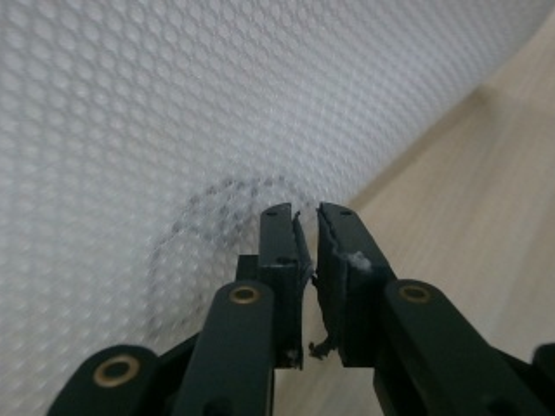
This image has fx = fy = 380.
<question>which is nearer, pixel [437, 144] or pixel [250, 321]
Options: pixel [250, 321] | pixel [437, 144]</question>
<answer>pixel [250, 321]</answer>
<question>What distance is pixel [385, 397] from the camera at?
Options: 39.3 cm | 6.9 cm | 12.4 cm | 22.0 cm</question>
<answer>6.9 cm</answer>
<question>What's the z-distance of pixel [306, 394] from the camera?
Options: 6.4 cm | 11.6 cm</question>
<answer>11.6 cm</answer>
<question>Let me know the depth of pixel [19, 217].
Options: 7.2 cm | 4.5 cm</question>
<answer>7.2 cm</answer>
